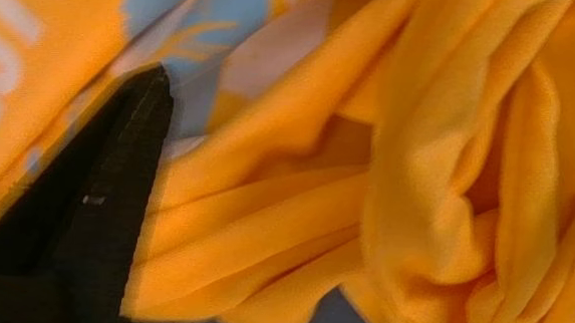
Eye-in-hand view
**Question:** Depth reading at the surface at (295,24)?
[A] 13.5 centimeters
[B] 9.6 centimeters
**Answer:** A

**Question:** Could you estimate how far the surface at (196,211) is from the camera?
[A] 137.6 centimeters
[B] 14.9 centimeters
[C] 31.2 centimeters
[D] 65.5 centimeters
**Answer:** B

**Question:** What's the range from the camera to the surface at (31,127)?
[A] 9.3 centimeters
[B] 14.9 centimeters
**Answer:** B

**Question:** i need the depth for the surface at (17,141)
[A] 55.7 centimeters
[B] 28.9 centimeters
[C] 107.2 centimeters
[D] 15.0 centimeters
**Answer:** D

**Question:** How far does the surface at (13,150) lie from the point of view of this shot?
[A] 26.6 centimeters
[B] 15.2 centimeters
**Answer:** B

